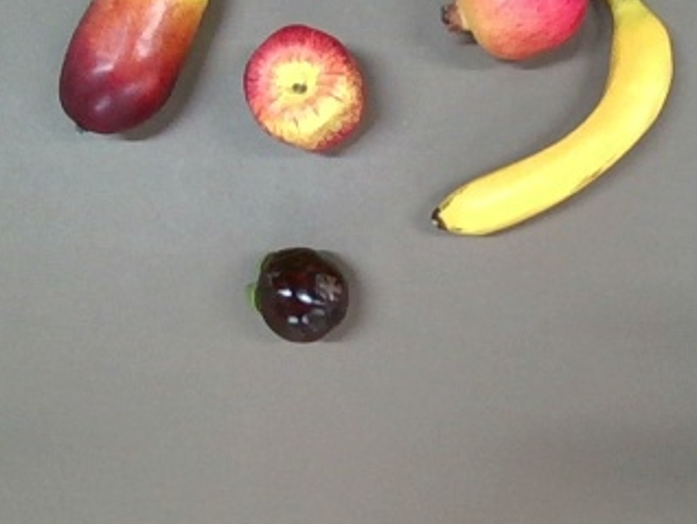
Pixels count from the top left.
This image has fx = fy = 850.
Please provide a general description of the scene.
Several pieces of produce are laid out on a plain gray surface. Most of them lie toward the top of the view, where some are cut off by the edge, while a dark, glossy item with a green part rests nearer the middle. The lower portion of the surface is empty.
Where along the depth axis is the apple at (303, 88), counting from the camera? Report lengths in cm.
The camera is 52 centimeters from the apple at (303, 88).
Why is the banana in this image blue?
The banana is not blue; it is yellow.
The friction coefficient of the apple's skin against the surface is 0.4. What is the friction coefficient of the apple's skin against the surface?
The friction coefficient of the apple's skin against the surface is 0.4.
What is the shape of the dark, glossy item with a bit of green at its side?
It appears approximately round.
